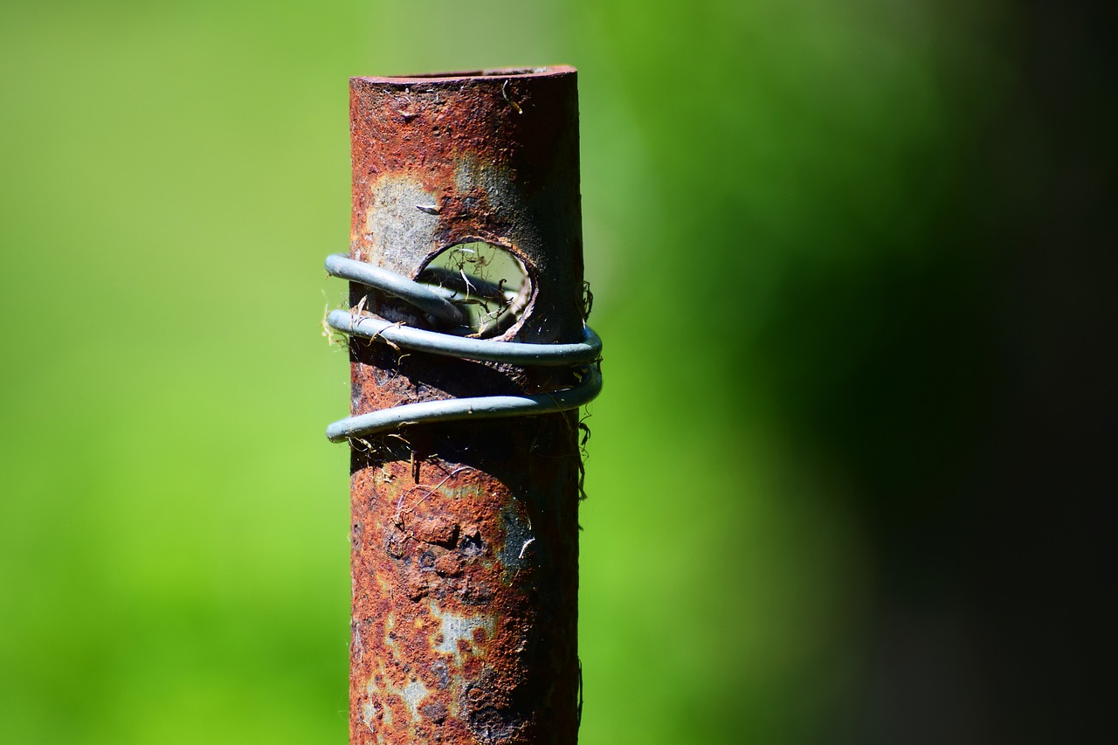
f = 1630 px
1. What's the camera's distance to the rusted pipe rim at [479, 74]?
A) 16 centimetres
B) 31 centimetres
B) 31 centimetres
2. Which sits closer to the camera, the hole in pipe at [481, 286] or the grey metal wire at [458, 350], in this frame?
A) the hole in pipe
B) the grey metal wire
B) the grey metal wire
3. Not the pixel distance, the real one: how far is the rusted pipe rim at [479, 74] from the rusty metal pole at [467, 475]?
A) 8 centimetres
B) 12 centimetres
A) 8 centimetres
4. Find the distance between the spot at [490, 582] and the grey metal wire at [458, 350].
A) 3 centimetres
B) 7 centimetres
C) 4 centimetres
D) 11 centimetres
C) 4 centimetres
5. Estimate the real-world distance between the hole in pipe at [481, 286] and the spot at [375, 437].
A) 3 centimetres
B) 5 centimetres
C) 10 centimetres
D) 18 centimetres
B) 5 centimetres
